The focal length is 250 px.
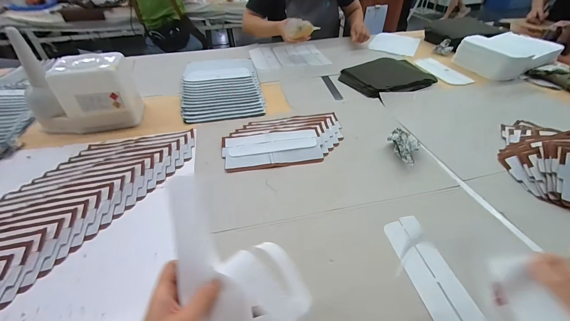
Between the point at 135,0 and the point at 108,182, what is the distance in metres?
1.616

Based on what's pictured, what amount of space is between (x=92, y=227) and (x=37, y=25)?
82.32 inches

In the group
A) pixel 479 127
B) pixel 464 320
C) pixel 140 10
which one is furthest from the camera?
pixel 140 10

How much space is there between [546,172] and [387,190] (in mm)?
333

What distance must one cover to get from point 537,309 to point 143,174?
2.081 feet

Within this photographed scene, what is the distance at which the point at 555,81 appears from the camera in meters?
0.877

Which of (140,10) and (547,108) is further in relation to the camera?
(140,10)

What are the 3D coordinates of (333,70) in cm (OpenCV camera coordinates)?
(18.4, -34.5, 97.4)

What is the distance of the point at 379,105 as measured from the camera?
2.535 ft

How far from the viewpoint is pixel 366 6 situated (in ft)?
7.907

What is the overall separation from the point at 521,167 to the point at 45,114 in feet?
3.738

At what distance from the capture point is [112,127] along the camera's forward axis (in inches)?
27.31

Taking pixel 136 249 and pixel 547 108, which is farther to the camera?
pixel 547 108

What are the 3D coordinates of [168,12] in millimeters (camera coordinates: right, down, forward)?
(-783, -996, 1708)

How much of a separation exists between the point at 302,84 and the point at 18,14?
2012 millimetres

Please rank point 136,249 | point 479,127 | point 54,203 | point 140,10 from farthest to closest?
point 140,10 → point 479,127 → point 54,203 → point 136,249

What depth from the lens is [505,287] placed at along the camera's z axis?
0.231 meters

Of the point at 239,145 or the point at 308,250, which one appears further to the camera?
the point at 239,145

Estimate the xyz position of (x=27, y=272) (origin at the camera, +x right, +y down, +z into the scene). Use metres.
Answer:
(-0.409, 0.178, 0.404)

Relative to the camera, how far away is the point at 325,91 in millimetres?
859

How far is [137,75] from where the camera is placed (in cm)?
102.8

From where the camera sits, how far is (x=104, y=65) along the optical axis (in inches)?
24.03

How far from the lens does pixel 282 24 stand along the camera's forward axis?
974 millimetres
